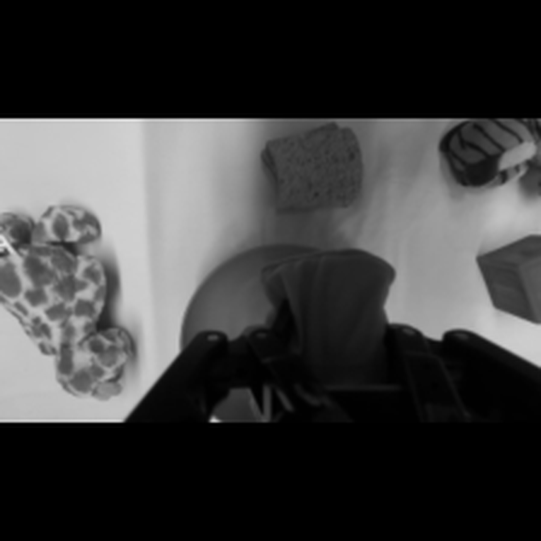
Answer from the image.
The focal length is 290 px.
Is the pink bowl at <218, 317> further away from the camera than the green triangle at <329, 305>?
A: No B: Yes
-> B
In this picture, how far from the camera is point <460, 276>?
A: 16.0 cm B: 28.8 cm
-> B
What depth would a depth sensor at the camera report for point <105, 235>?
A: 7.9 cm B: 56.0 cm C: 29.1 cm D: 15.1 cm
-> C
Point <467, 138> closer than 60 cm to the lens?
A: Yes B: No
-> A
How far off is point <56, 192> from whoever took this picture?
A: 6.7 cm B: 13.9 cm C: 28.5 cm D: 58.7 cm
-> C
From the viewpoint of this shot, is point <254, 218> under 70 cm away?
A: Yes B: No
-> A
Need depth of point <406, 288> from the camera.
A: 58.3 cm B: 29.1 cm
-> B
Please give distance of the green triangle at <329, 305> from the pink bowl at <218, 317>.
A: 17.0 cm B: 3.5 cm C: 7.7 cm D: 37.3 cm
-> A
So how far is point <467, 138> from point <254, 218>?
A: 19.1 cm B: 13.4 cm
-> A
